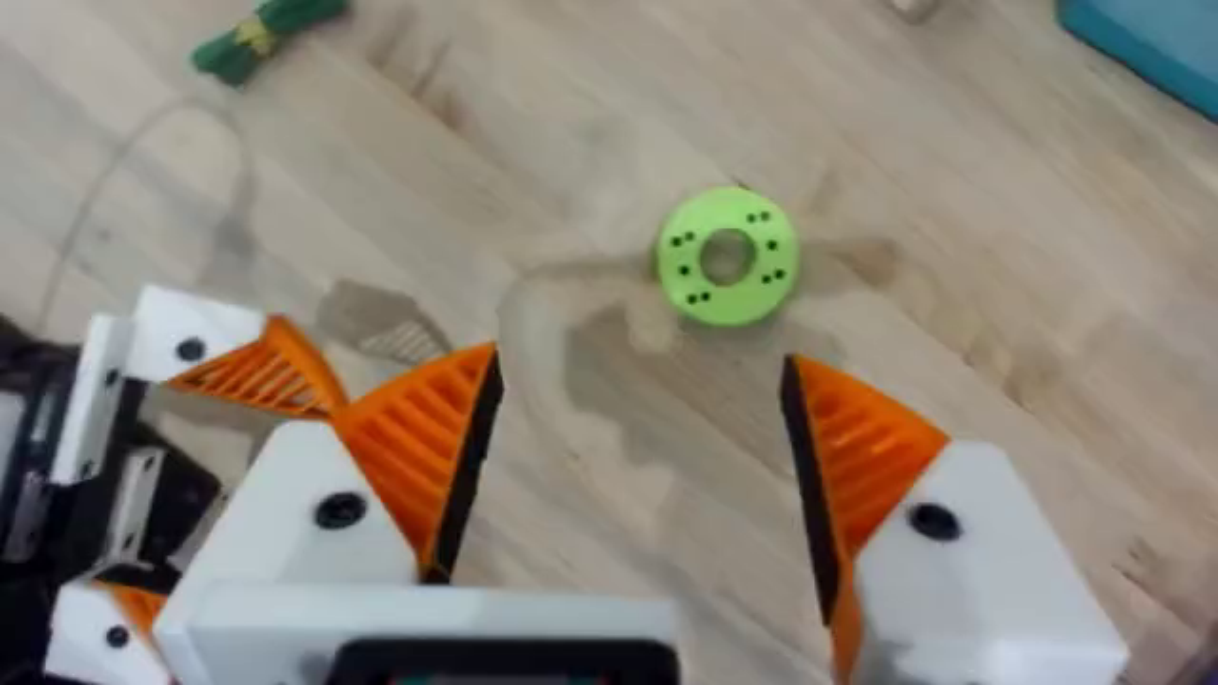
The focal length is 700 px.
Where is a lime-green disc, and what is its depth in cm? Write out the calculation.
Location: (729, 208)
Edge pixels: (657, 256), (798, 256)
Apparent span = 798 - 657 = 141 px
True span ≈ 8.9 cm
Distance = focal length * true span / apparent span = 700 * 8.9 / 141 = 44.2 cm
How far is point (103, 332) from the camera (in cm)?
28.0
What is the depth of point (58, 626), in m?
0.30
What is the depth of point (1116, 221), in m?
0.45
